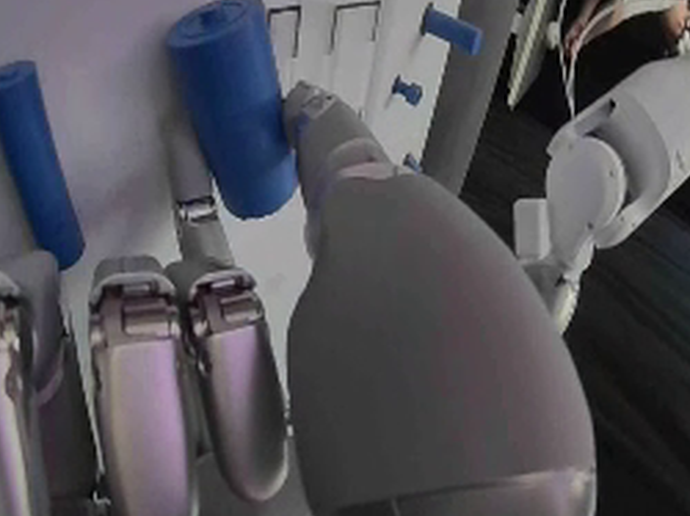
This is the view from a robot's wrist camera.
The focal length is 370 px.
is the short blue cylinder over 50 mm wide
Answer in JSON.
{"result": false}

